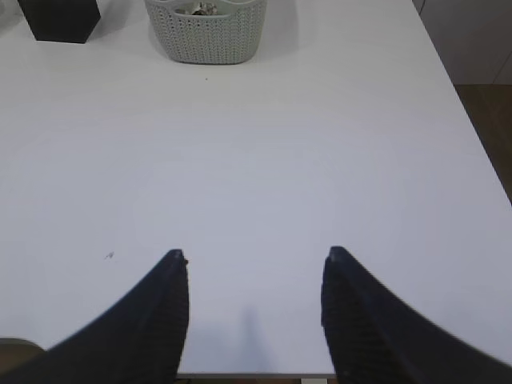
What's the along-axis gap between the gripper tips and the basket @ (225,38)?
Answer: That'd be 0.417 meters.
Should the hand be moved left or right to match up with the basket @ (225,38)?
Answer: The basket @ (225,38)? left.
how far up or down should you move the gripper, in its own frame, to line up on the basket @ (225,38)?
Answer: It's 0.028 meters up.
